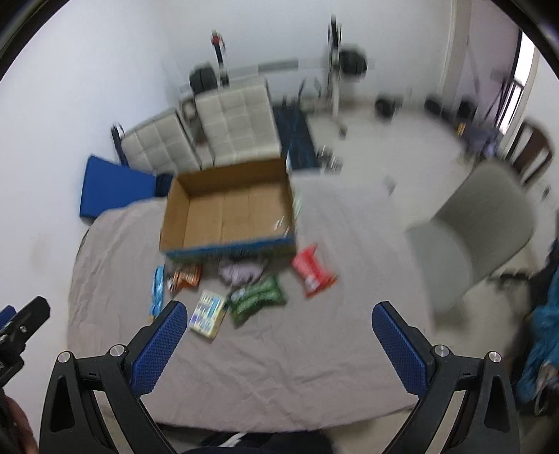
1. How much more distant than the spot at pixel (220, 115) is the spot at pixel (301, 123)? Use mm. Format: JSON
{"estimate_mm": 698}
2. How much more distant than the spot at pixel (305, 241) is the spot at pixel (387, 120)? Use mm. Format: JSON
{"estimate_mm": 1400}
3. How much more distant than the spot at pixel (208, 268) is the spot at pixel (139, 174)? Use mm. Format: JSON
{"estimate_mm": 427}
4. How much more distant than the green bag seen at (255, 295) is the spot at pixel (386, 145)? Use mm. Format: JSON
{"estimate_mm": 1261}
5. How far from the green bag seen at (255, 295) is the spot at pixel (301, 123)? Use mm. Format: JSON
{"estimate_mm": 1631}
